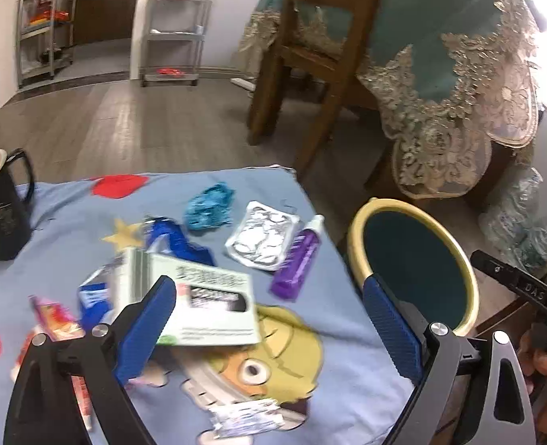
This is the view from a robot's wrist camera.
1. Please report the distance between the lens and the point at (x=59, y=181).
It's roughly 21.6 inches from the lens.
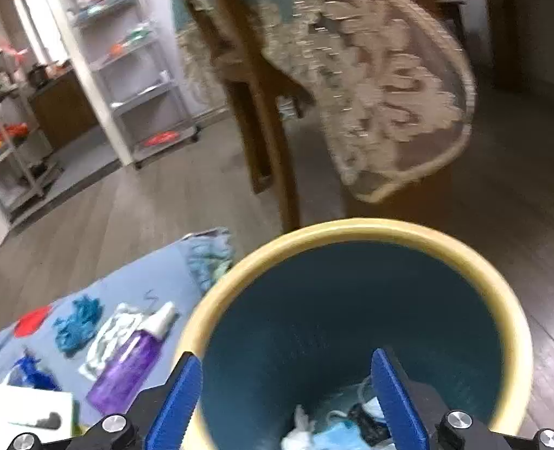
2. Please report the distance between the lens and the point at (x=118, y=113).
It's roughly 53.1 inches from the lens.
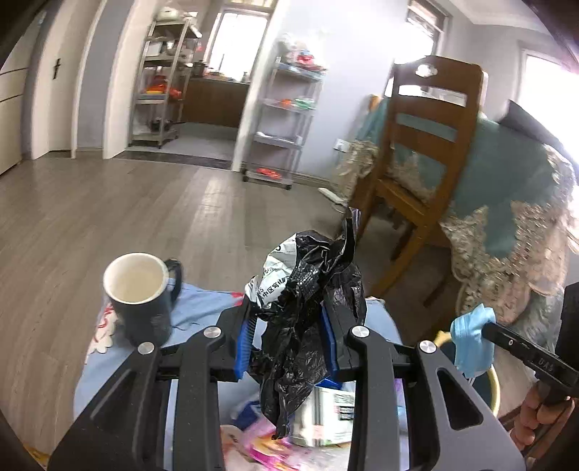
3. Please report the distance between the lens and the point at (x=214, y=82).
It's roughly 100.1 inches from the lens.
